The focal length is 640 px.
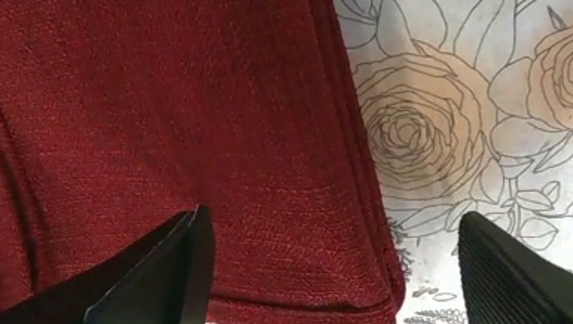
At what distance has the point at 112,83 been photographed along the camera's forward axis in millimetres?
147

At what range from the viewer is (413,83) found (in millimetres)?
142

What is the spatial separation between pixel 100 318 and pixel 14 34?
8.7 cm

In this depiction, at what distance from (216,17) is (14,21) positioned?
47 millimetres

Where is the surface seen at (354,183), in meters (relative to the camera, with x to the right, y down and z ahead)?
(0.016, 0.005, 0.148)

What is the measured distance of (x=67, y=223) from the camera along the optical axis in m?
0.173

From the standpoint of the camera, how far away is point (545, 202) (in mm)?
149

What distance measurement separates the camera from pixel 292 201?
15.0cm

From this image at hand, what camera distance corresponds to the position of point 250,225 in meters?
0.157

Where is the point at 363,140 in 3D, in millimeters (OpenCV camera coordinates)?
(18, -5, 147)

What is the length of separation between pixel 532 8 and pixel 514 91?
1.9 cm

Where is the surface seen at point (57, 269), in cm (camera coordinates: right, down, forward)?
(-6.2, 2.9, 18.2)

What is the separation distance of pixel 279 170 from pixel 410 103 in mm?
34

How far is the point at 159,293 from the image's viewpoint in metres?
0.107

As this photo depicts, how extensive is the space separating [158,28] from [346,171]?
0.052 metres

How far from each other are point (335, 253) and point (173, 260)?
0.162 ft

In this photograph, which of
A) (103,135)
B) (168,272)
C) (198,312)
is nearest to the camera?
(168,272)

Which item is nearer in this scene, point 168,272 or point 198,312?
point 168,272

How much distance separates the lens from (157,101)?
14.7 centimetres

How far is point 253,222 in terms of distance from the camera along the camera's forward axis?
15.6 cm

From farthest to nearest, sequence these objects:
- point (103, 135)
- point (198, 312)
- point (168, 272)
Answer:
point (103, 135), point (198, 312), point (168, 272)

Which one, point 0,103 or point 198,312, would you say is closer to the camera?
point 198,312

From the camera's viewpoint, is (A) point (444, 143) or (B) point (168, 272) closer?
(B) point (168, 272)
